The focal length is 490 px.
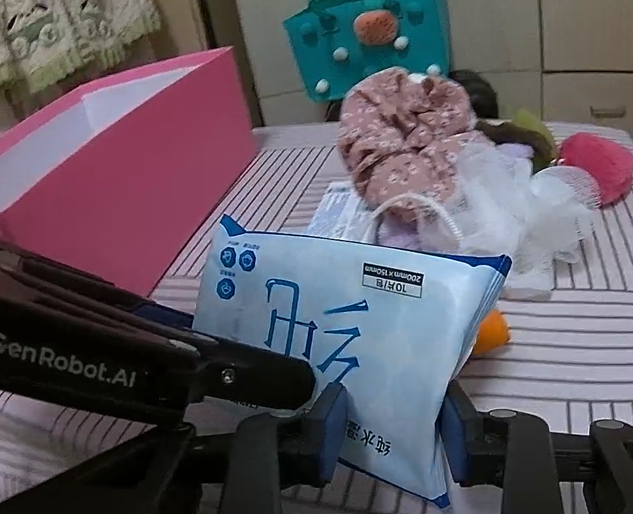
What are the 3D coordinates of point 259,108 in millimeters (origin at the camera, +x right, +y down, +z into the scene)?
(-152, -376, 1197)

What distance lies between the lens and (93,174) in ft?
0.841

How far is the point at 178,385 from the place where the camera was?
102mm

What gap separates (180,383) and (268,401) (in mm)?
43

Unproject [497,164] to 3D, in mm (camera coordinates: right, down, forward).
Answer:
(88, -47, 225)

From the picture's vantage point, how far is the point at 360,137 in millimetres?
281

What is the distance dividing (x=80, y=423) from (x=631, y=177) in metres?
0.365

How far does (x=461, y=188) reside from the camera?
231 mm

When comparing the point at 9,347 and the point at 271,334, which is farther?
the point at 271,334

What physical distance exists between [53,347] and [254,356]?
0.202ft

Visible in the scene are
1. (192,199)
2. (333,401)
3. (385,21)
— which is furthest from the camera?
(385,21)

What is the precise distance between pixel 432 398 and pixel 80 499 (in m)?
0.102

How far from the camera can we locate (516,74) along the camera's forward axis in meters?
1.001

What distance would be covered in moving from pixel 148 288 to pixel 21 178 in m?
0.221

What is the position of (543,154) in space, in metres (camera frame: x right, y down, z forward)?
(0.144, -0.068, 0.286)

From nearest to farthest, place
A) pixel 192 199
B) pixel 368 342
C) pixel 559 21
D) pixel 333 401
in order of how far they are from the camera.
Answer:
1. pixel 333 401
2. pixel 368 342
3. pixel 192 199
4. pixel 559 21

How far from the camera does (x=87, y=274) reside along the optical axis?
179 mm

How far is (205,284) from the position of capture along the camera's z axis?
191 mm

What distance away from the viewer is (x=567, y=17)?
892 mm

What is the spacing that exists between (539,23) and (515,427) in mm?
1092

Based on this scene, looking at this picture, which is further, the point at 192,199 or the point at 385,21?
the point at 385,21

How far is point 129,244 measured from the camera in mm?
289

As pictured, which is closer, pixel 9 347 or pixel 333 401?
pixel 9 347
